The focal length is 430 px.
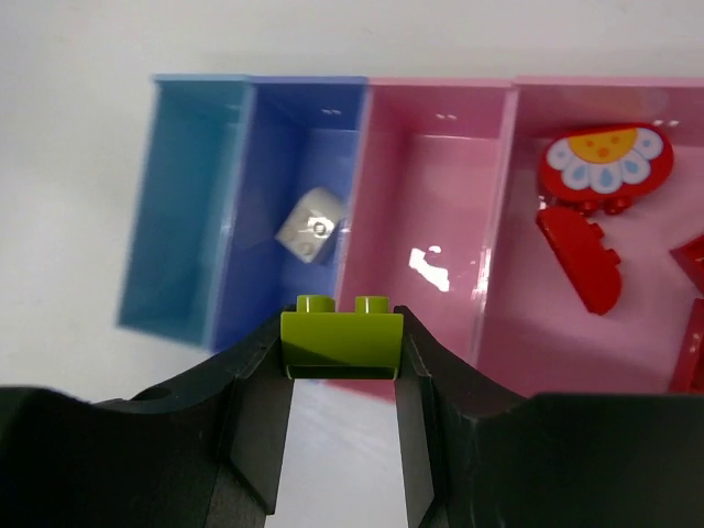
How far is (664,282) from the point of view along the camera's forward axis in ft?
0.78

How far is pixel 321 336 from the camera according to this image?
11.5 centimetres

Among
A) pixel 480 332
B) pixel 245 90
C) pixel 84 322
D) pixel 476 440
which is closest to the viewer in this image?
pixel 476 440

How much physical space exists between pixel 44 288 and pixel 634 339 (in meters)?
0.48

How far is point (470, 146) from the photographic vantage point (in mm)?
277

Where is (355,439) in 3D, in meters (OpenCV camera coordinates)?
(-0.004, 0.122, 0.294)

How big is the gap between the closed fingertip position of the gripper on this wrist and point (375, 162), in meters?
0.12

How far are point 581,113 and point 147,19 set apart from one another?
1.204 feet

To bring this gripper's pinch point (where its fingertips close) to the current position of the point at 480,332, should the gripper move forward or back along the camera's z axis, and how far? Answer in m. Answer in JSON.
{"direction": "forward", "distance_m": 0.054}

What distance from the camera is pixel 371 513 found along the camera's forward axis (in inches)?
11.33

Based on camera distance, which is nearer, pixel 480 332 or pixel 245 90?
pixel 480 332

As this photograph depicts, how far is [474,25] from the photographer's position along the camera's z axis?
283mm

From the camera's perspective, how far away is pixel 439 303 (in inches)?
10.92

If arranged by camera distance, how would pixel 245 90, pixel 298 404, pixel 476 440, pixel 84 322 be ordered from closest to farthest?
pixel 476 440 → pixel 245 90 → pixel 298 404 → pixel 84 322

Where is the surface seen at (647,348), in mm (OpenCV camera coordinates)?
(159, 49, 238)

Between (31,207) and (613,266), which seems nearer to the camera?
(613,266)

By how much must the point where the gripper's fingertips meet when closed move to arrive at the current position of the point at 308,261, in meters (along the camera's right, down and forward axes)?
(-0.030, -0.019, 0.139)

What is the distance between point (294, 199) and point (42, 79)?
0.31 m

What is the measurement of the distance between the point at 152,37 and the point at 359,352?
0.39 metres

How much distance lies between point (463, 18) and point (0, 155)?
1.507 feet

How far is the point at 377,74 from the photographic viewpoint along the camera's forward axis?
304 mm

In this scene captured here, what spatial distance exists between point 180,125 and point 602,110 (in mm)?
260

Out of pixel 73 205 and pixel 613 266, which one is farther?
pixel 73 205

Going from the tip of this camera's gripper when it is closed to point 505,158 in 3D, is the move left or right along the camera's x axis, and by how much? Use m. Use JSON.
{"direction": "right", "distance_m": 0.074}

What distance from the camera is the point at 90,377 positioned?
1.231 ft

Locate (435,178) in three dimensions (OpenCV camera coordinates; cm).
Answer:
(4.8, -5.4, 28.3)

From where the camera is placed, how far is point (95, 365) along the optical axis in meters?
0.38
